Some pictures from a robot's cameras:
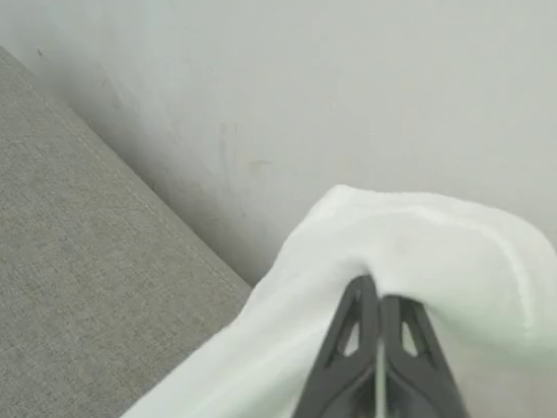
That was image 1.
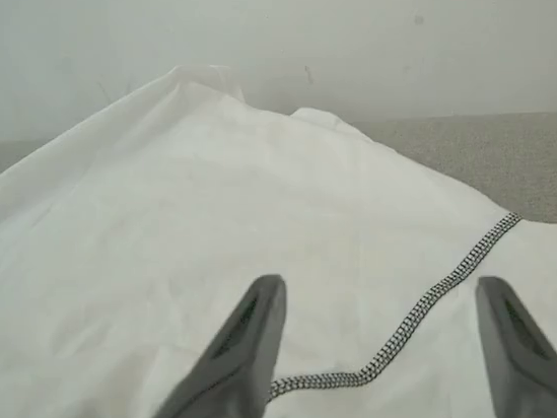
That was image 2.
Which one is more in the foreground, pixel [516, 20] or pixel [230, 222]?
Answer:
pixel [230, 222]
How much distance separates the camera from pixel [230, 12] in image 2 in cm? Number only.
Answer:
53.7
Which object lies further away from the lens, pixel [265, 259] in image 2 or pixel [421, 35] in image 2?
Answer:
pixel [421, 35] in image 2
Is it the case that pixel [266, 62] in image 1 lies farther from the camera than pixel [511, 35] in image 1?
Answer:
Yes.
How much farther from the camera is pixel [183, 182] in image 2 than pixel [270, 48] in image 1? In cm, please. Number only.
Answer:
6.2
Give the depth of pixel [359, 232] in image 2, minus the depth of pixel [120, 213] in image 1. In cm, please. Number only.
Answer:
-7.4
